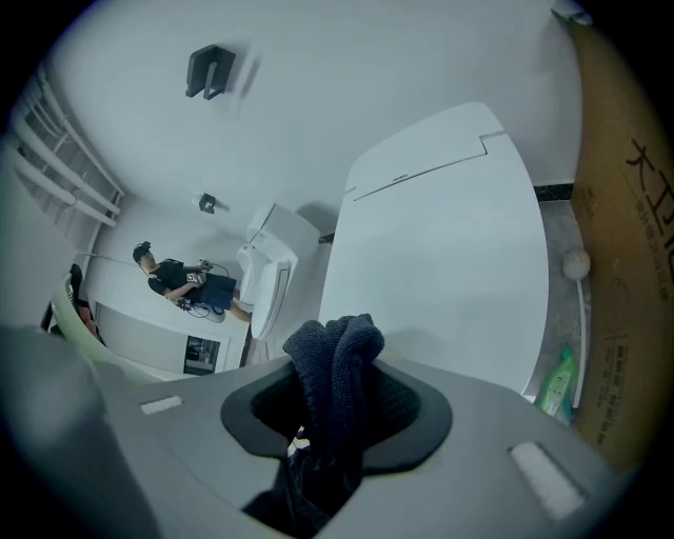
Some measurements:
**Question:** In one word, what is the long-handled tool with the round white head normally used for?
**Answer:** Cleaning

**Question:** I want to know how far the spot at (345, 210) is from the camera. Use cm. Return JSON.
**Answer:** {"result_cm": 40.3}

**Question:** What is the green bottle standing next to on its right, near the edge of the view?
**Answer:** It is next to a white-handled brush and a big cardboard box.

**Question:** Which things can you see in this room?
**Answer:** I can see toilets, a cardboard box, a green bottle, a white-handled brush, a dark cloth in a gripper, wall-mounted holders and a person in a mirror or further back.

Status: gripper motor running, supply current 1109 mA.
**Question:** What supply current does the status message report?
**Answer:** 1109 mA

